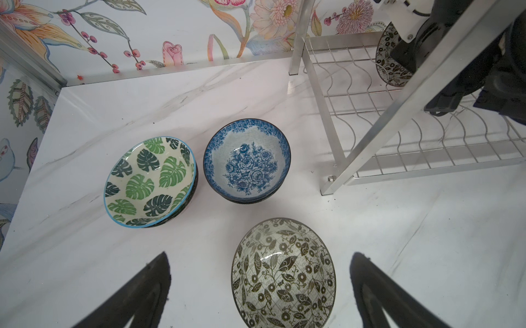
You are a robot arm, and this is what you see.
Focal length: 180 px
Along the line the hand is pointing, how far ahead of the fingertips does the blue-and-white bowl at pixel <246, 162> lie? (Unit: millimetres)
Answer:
197 millimetres
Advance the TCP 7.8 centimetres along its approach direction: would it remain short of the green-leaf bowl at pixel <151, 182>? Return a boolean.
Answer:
True
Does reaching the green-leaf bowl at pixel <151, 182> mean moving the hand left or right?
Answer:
Left
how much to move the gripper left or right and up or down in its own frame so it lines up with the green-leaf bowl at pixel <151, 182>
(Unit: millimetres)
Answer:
168 millimetres to the left / 69 millimetres down
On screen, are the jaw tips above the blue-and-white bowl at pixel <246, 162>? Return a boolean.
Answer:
False
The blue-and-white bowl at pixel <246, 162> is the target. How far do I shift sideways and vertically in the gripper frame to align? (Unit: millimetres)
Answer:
22 millimetres to the left / 47 millimetres down
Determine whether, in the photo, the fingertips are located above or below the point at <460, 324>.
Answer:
Above
